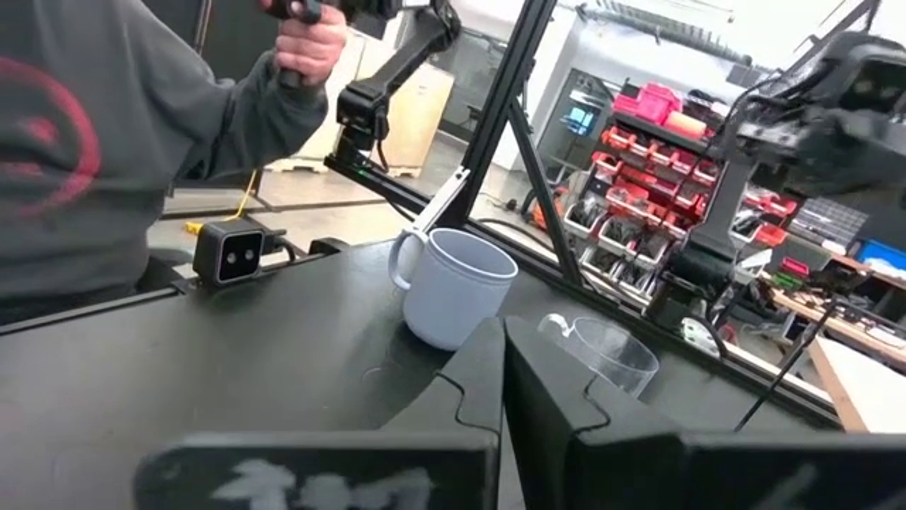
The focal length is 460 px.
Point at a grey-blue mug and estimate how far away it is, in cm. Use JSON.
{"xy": [463, 275], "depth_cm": 38.3}
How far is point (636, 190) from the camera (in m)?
2.15
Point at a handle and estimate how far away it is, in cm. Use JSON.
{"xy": [411, 233], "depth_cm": 44.4}
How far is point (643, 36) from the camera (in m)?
4.08
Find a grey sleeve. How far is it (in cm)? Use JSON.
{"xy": [237, 125], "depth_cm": 55.3}
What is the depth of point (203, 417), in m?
0.27
